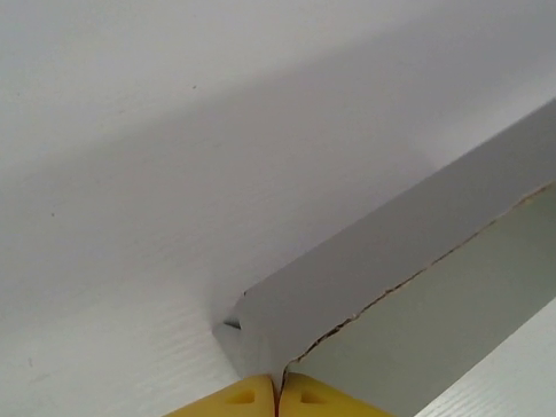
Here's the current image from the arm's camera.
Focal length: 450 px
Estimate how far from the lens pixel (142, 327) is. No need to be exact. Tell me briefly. I'd say 20 cm.
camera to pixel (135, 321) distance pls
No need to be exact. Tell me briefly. Somewhere near 20 cm.
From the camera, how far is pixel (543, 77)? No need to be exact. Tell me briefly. Depth: 30 cm.
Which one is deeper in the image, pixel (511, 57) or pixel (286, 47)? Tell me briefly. My answer is pixel (511, 57).
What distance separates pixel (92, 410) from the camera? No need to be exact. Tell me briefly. Pixel (92, 410) sits about 19 cm away.
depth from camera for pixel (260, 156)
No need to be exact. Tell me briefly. Roughly 23 cm from the viewpoint.
